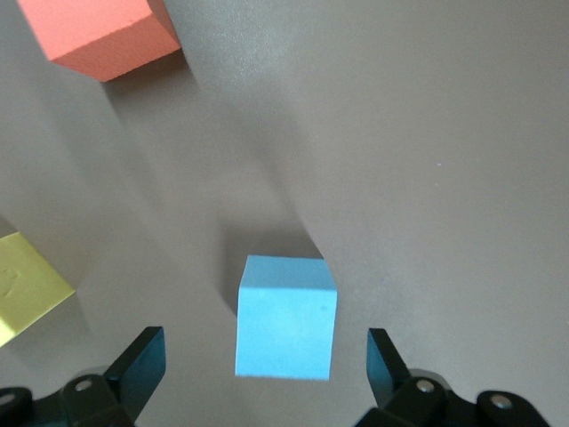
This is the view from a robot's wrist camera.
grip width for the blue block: 60 mm
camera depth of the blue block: 212 mm
